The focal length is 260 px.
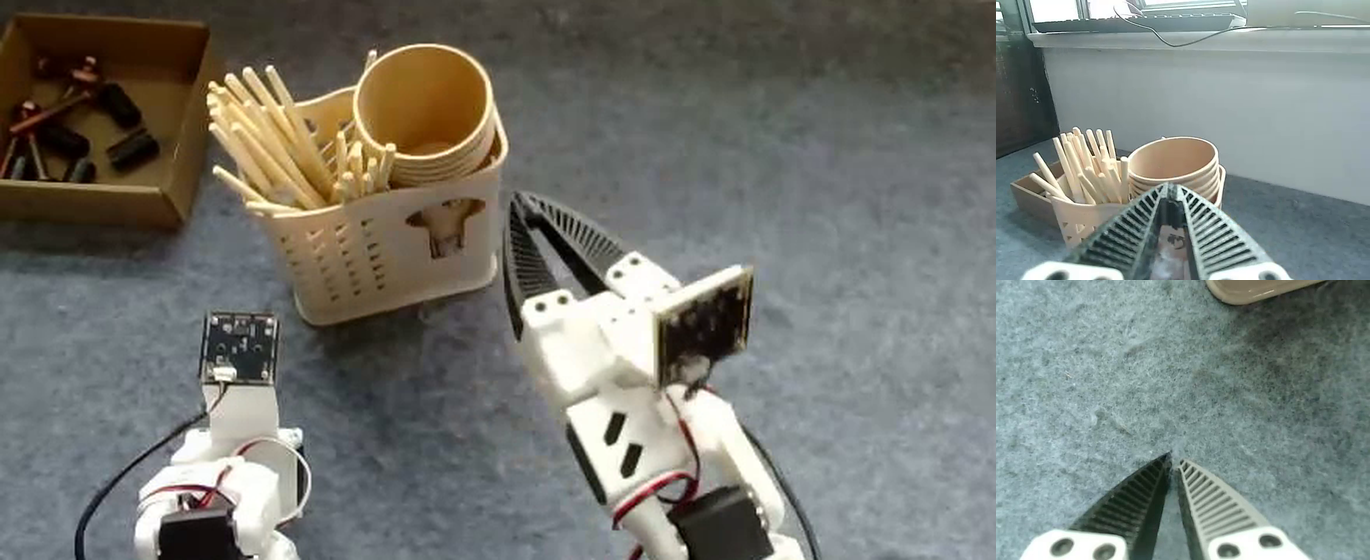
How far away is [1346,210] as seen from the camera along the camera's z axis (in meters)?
0.421

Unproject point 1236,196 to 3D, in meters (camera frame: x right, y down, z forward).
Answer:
(0.083, 0.100, 0.462)

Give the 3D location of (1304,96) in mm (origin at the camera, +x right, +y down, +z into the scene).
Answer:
(177, -68, 406)

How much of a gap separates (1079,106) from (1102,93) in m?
0.101

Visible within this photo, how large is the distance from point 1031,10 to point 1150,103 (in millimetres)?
380

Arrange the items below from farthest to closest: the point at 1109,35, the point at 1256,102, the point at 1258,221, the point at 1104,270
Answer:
the point at 1109,35, the point at 1256,102, the point at 1258,221, the point at 1104,270

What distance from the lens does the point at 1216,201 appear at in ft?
0.684

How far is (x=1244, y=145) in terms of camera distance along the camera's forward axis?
490 millimetres

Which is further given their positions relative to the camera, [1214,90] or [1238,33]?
[1214,90]

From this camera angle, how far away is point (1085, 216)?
21.2 centimetres

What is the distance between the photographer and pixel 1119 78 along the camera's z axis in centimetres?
57.7

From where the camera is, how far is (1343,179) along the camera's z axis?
428 millimetres

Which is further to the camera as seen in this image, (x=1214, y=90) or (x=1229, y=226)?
(x=1214, y=90)

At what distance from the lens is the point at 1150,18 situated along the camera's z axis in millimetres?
446

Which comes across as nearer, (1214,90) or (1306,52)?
(1306,52)

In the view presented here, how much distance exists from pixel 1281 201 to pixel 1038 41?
634 millimetres

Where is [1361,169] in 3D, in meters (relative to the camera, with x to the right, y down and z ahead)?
(0.267, 0.045, 0.409)

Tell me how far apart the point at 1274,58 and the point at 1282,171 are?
199mm

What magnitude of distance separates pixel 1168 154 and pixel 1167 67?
301mm

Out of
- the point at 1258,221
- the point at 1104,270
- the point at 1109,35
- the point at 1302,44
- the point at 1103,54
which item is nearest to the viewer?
the point at 1104,270

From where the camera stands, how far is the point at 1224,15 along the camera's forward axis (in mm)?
402

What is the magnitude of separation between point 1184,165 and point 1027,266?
10.31 inches

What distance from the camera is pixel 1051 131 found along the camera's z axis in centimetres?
74.2
